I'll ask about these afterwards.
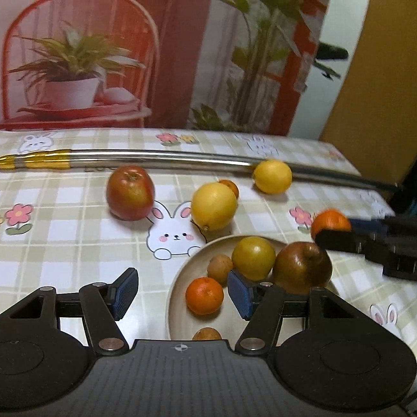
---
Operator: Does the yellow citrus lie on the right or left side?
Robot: Right.
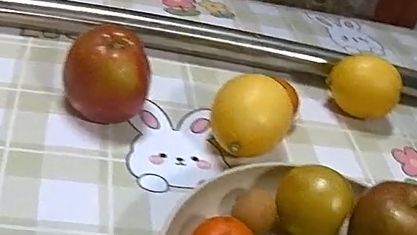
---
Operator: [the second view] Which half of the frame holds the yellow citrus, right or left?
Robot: Right.
